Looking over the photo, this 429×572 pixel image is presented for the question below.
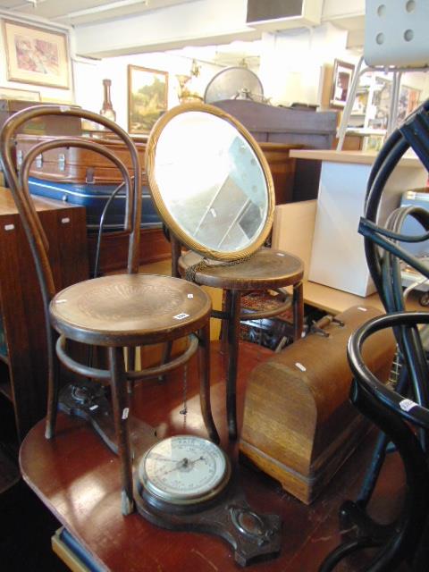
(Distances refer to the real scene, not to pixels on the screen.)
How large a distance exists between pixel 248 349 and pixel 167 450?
92 centimetres

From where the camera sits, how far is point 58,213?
57.6 inches

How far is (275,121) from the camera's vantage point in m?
2.86

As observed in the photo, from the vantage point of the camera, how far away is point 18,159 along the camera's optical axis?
1938 mm

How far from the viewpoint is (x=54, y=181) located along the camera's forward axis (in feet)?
5.59

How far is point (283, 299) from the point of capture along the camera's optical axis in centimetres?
175

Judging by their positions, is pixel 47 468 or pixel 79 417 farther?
pixel 79 417

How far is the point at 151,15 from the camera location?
571cm

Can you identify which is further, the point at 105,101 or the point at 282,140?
the point at 105,101

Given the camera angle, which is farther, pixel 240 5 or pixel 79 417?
pixel 240 5

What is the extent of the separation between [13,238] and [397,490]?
143 centimetres

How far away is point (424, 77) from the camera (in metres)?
6.62

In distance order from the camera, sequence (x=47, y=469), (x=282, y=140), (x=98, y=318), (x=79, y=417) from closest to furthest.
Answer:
(x=98, y=318)
(x=47, y=469)
(x=79, y=417)
(x=282, y=140)

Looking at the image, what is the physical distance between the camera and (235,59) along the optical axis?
355 inches

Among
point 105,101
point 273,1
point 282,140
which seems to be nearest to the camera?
point 282,140

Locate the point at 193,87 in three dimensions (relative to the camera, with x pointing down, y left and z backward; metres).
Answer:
(-3.63, 0.38, -7.47)

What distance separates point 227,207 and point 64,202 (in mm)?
660

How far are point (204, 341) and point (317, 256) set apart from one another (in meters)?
1.12

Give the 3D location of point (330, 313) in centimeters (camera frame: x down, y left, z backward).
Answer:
(12, -52, -185)

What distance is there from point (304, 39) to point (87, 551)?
480 centimetres

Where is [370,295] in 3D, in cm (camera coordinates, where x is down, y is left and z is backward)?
(5, -76, -199)

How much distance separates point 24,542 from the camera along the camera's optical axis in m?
1.51

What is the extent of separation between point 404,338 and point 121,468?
73 cm
